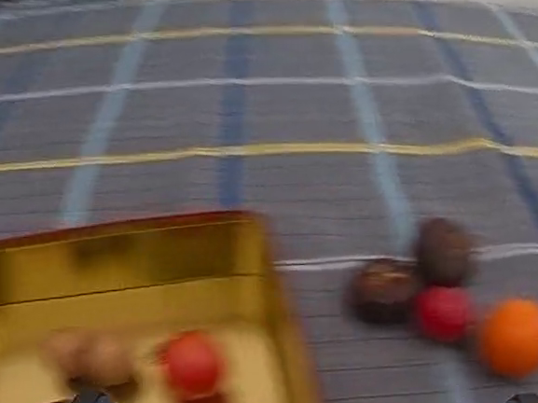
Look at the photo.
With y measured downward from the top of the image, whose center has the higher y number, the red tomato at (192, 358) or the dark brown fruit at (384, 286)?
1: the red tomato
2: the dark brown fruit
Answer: 1: the red tomato
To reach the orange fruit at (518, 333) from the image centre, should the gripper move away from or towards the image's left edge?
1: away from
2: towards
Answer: 1: away from
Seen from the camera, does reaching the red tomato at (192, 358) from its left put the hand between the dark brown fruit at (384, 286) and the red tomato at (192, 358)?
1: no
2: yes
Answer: 1: no
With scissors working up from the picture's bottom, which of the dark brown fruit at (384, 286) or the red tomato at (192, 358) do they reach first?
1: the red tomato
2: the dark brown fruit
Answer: 1: the red tomato
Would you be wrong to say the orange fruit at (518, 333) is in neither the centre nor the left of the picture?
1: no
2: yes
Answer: 1: no
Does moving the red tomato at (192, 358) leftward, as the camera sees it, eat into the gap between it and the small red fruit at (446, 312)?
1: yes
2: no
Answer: 2: no
